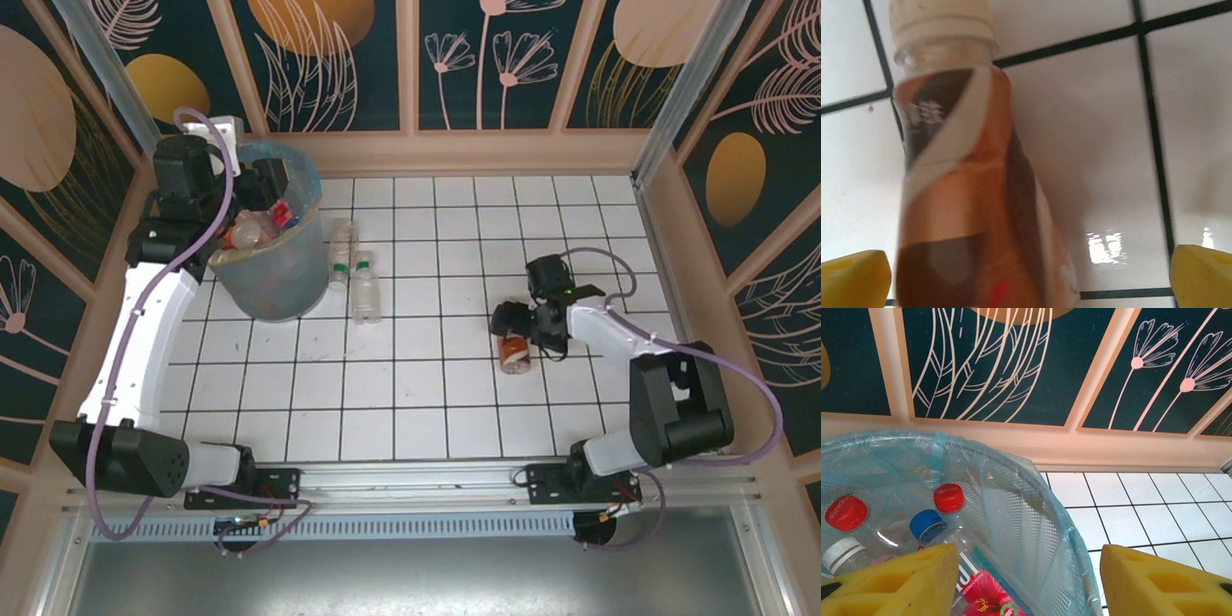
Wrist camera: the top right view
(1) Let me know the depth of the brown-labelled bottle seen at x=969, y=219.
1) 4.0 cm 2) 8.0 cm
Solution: 2
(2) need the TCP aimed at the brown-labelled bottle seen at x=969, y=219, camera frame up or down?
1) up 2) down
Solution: 1
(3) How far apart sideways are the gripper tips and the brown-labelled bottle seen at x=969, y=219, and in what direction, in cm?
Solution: left by 1.6 cm
